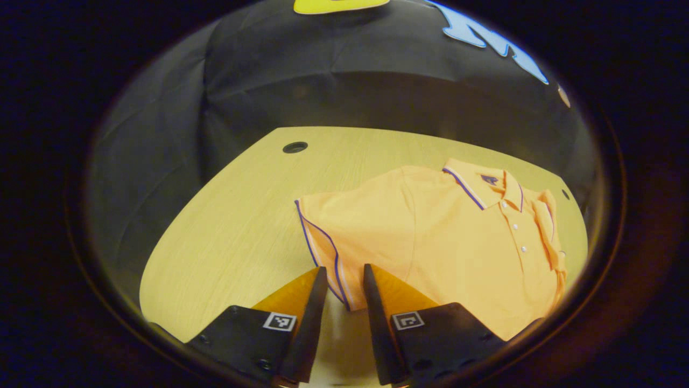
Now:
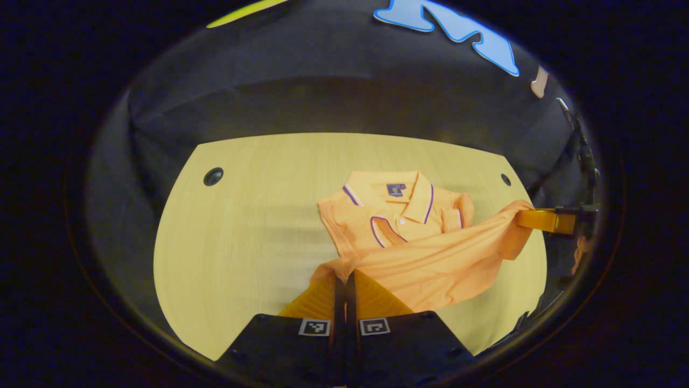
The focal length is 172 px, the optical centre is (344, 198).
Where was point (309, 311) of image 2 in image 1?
on the gripper
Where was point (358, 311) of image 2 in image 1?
on the gripper
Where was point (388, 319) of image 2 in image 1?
on the gripper
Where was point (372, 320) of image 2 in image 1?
on the gripper
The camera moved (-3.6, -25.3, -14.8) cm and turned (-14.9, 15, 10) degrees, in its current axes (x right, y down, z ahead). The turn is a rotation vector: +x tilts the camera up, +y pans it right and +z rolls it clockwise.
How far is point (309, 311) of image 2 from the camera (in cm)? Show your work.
Same point in image 1: it moves with the camera, so can't triangulate
Depth by eye ~ 8.1 cm
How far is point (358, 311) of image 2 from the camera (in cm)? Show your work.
Same point in image 1: it moves with the camera, so can't triangulate
Depth by eye ~ 8.2 cm
